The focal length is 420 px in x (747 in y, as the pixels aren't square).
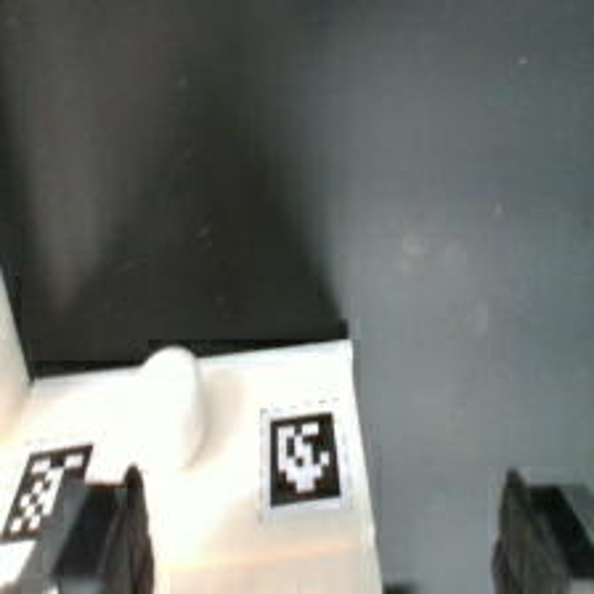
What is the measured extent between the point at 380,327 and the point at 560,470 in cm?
9.2

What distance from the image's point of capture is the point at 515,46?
0.124 meters

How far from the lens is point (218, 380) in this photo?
5.66 inches

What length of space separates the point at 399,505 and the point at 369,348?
0.159 ft

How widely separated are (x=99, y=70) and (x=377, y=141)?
0.082 metres

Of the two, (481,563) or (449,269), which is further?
(481,563)

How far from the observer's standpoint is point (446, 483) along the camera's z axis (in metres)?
0.175

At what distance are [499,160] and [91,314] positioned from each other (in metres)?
0.137

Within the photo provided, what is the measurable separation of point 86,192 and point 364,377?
10.0 cm

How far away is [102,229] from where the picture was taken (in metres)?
0.133

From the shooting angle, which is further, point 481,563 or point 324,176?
point 481,563

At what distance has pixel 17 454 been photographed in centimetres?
13.4

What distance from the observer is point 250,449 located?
13.0 cm

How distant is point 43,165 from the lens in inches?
4.96

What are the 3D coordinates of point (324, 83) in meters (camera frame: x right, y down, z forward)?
(0.007, -0.035, 0.124)

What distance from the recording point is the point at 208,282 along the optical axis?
14.1 centimetres

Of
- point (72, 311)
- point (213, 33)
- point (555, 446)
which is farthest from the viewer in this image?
point (555, 446)

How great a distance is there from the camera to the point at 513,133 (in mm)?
132

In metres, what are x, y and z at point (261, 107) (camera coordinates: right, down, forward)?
(-0.012, -0.031, 0.125)

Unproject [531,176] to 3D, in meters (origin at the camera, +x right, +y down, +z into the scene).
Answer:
(0.075, -0.021, 0.137)

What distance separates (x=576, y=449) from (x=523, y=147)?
8.6 centimetres

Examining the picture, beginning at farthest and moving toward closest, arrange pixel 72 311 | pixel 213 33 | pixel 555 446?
pixel 555 446 → pixel 72 311 → pixel 213 33
